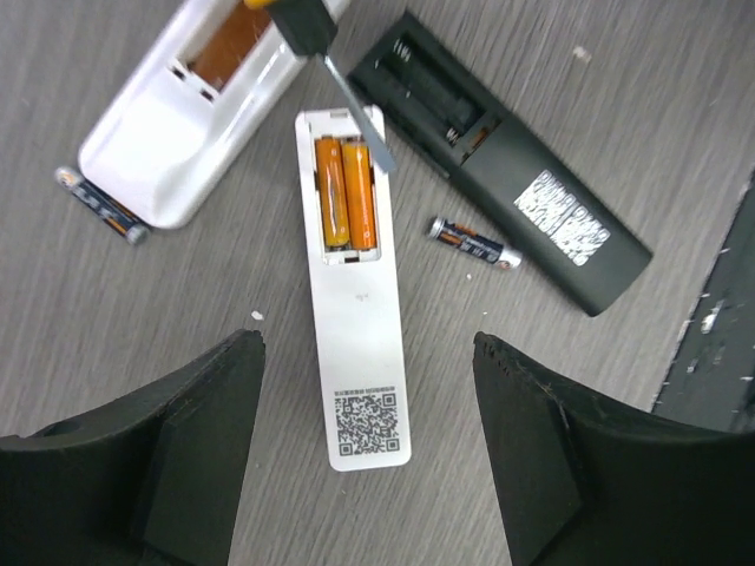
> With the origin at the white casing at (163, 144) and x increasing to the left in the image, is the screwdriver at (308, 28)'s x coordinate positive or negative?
negative
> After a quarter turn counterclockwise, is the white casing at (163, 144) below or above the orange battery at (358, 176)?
below
